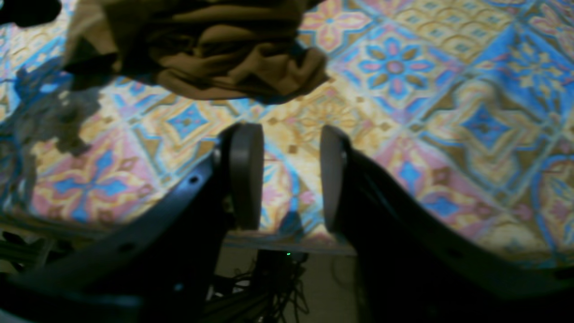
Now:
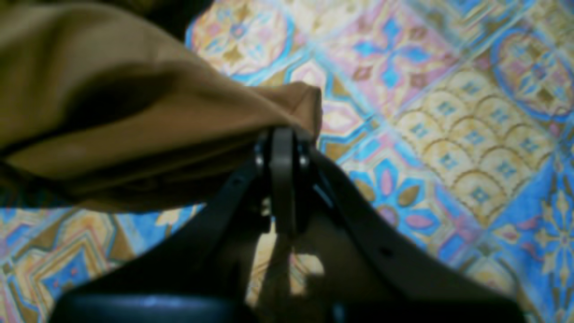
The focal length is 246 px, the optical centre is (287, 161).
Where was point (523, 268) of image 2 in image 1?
[501, 82]
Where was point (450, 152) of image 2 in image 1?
[437, 28]
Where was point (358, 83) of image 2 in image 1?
[364, 0]
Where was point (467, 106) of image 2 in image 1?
[445, 3]
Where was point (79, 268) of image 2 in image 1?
[194, 110]
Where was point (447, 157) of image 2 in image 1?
[435, 31]
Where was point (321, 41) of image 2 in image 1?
out of view
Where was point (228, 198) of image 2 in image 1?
on the gripper
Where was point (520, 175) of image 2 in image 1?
[490, 34]
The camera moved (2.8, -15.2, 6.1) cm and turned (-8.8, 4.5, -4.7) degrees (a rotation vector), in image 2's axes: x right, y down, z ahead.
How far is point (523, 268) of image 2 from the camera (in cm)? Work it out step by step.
Match in image 1: (501, 82)
Lens distortion: small
Without the rotation = (501, 82) rotated by (8.8, -4.5, 4.7) degrees = (487, 62)
Shift in y = 62 - 268 = -206 px
Pixels from centre = 62 - 161 = -99 px
Depth = (focal length * move down - pixels from centre * move ahead) / shift = (246 * (-15.2) - (-99) * 6.1) / (-206) = (-3739.2 - (-603.9)) / (-206) = -3135.3 / (-206) = 15.2 cm
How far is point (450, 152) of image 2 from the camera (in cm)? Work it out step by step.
Match in image 1: (437, 28)
Lens distortion: small
Without the rotation = (437, 28) rotated by (8.8, -4.5, 4.7) degrees = (437, -4)
Shift in y = -4 - 152 = -156 px
Pixels from centre = -4 - 161 = -165 px
Depth = (focal length * move down - pixels from centre * move ahead) / shift = (246 * (-15.2) - (-165) * 6.1) / (-156) = (-3739.2 - (-1006.5)) / (-156) = -2732.7 / (-156) = 17.5 cm
